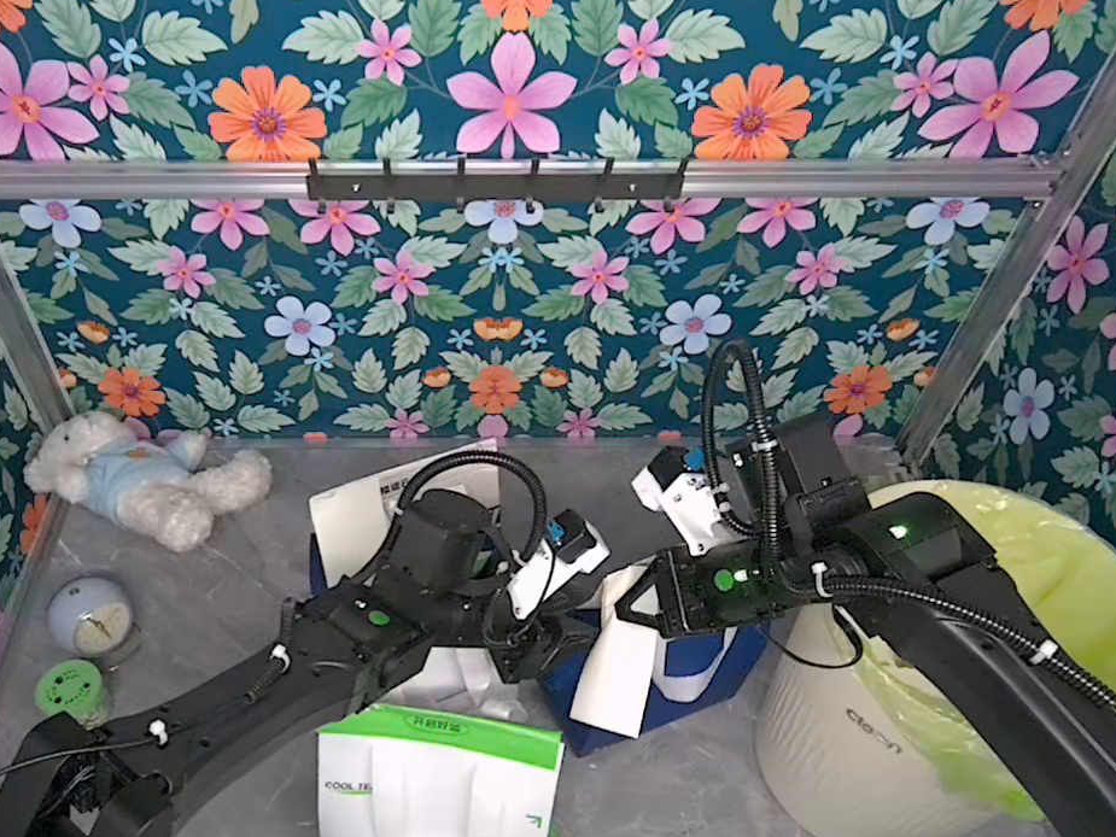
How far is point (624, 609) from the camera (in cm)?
73.2
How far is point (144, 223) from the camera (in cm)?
100.7
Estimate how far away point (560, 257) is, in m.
1.05
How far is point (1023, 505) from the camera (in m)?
0.78
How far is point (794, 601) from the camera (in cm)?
60.9
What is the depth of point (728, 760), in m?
0.94
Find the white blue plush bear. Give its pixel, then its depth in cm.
(161, 490), 104.1 cm
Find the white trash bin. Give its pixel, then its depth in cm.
(836, 738), 71.0 cm
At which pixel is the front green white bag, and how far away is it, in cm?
(440, 791), 72.4 cm
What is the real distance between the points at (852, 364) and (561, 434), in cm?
39.1
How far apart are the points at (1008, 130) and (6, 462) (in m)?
1.21
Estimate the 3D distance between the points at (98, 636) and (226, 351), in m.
0.40
